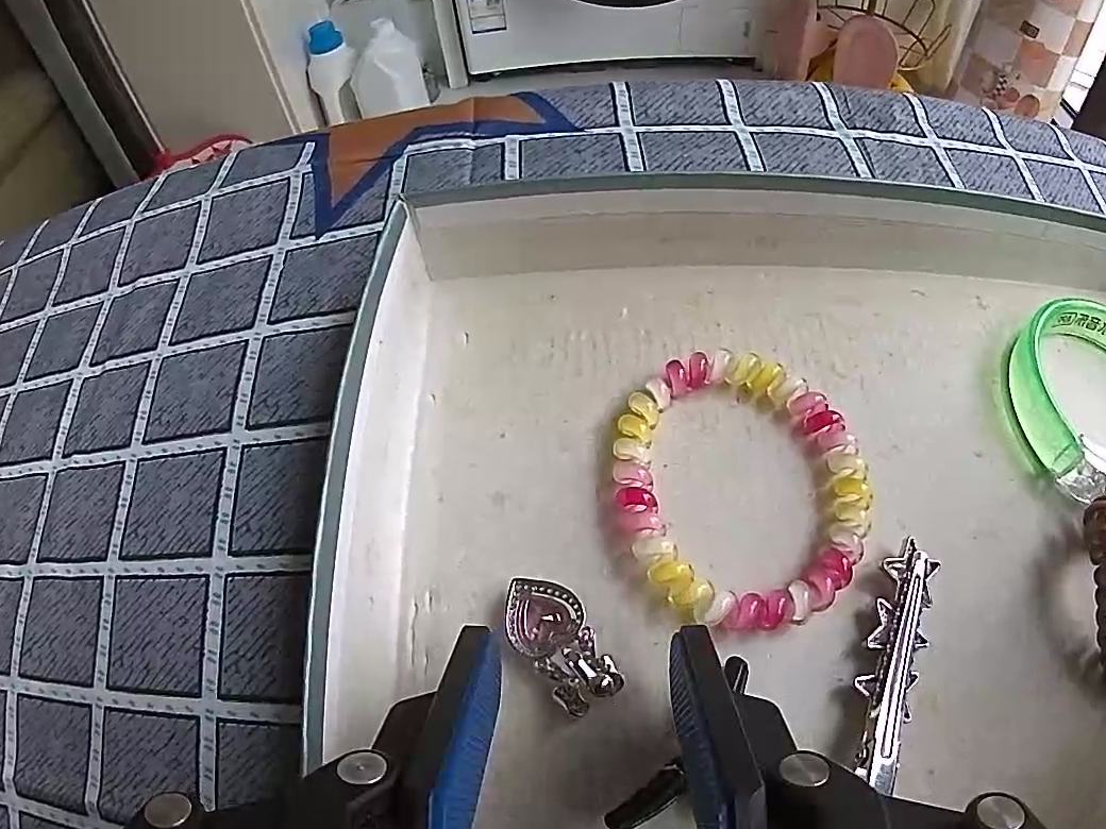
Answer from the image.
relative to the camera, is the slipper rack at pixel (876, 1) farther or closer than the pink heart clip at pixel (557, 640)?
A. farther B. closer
A.
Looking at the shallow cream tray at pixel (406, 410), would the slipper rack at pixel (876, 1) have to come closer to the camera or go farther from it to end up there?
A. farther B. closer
B.
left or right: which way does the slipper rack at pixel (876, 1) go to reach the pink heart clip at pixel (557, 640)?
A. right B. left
B.
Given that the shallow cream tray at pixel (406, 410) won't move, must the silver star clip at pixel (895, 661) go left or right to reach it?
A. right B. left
B.
